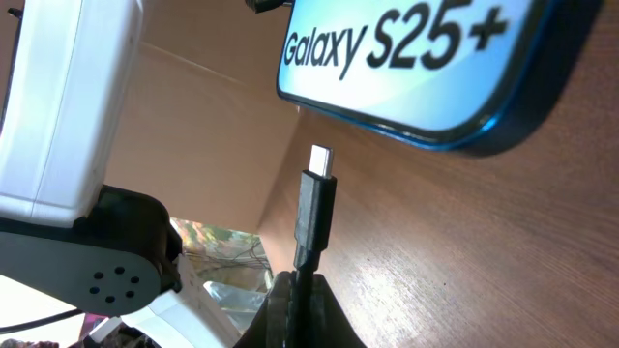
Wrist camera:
Input: What is the depth value of pixel <68, 297>?
Output: roughly 22.0 centimeters
Input: What is the depth value of pixel <273, 102>?
Output: roughly 83.3 centimeters
Input: What is the depth value of pixel <241, 108>?
Output: roughly 81.1 centimeters
Input: What is the depth value of pixel <204, 140>?
Output: roughly 81.3 centimeters
Input: What is the depth value of pixel <349, 252>?
Output: roughly 50.8 centimeters
Input: What is the depth value of pixel <348, 170>?
Output: roughly 57.7 centimeters
Input: depth of pixel <515, 279>
Output: roughly 28.1 centimeters
Input: Taking depth into account, what's the distance between pixel <68, 297> and pixel <241, 108>?
Output: roughly 64.3 centimeters
